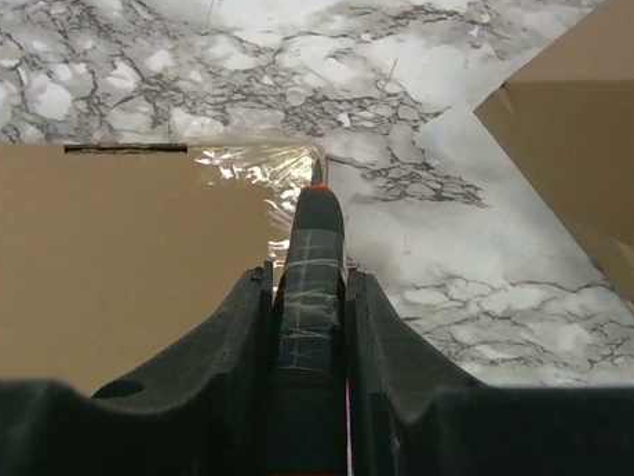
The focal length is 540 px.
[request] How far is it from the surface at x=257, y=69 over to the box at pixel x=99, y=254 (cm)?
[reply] roughly 13.2 cm
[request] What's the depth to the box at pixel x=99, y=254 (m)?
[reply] roughly 0.258 m
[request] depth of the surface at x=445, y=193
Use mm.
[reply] roughly 300 mm
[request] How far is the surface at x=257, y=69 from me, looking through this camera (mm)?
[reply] roughly 305 mm
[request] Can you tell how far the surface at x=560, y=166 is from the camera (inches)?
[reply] roughly 8.4 in
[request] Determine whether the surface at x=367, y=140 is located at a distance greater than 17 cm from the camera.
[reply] yes
